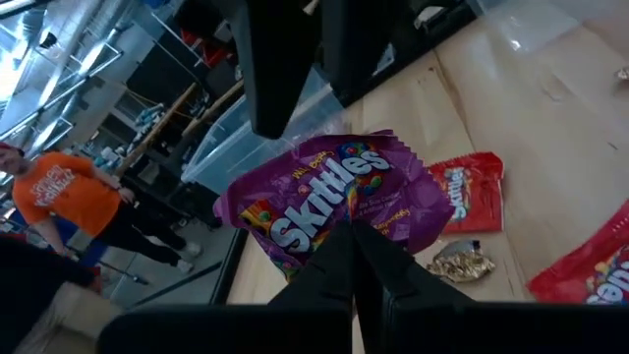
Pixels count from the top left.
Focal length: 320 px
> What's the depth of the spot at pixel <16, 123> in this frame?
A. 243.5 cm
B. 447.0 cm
B.
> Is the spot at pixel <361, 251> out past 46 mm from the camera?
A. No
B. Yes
B.
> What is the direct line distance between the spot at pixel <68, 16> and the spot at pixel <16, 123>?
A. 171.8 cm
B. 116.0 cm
A.
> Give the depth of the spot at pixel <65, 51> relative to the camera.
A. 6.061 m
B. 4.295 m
B.
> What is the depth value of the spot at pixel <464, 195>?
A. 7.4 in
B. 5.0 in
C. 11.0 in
C.
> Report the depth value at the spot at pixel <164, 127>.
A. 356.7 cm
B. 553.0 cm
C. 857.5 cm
A.
